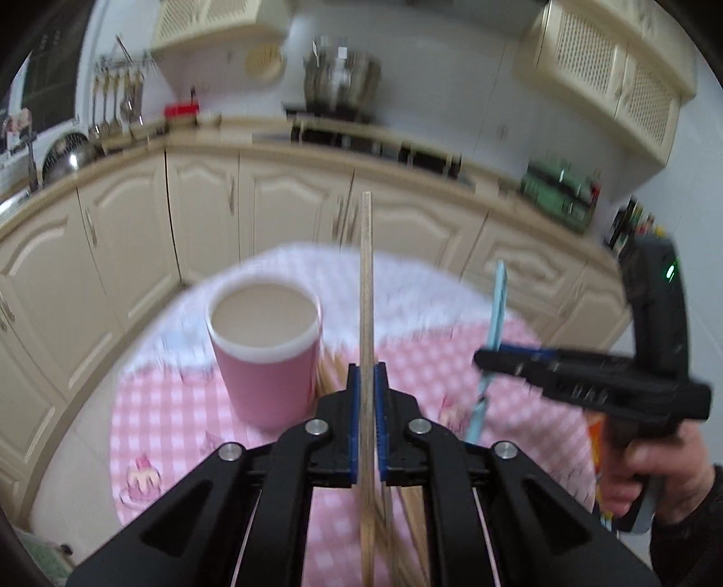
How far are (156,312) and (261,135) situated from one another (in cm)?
92.9

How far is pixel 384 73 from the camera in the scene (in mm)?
947

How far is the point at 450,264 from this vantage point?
85.3cm

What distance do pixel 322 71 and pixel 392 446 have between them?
1070 mm

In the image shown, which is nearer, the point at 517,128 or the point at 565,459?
the point at 565,459

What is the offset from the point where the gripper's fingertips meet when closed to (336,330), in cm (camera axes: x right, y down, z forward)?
(-3.2, -0.2, 18.9)

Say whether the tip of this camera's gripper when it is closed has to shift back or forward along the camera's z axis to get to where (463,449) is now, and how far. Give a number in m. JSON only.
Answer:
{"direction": "back", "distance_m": 0.063}

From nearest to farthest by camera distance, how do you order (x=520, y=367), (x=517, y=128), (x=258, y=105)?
(x=520, y=367), (x=517, y=128), (x=258, y=105)

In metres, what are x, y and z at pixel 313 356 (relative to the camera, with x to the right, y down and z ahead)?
(-0.033, 0.036, 0.179)

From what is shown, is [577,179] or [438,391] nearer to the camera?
[438,391]

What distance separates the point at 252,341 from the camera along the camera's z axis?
0.197m

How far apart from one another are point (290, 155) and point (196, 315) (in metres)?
0.649

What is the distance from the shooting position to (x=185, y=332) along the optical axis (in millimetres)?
267

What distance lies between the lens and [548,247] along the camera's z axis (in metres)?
0.729

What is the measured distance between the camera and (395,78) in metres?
0.953

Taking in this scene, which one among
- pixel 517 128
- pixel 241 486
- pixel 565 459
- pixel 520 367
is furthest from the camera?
pixel 517 128

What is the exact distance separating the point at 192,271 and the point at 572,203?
161.4cm

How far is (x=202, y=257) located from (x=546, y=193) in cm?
140.2

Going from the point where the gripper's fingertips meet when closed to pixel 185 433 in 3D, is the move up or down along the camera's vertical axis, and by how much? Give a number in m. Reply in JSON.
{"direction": "down", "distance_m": 0.080}

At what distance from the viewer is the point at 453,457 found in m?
0.064

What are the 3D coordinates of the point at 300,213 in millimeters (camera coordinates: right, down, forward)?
(-209, -291, 861)

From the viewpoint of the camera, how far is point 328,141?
2.776 feet

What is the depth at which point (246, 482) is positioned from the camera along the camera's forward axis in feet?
0.195

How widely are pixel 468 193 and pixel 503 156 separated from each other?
622 mm

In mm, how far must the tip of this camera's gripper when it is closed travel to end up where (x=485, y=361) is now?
89

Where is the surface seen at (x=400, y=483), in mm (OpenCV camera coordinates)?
(10, 51, 66)

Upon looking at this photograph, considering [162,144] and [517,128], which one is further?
[517,128]
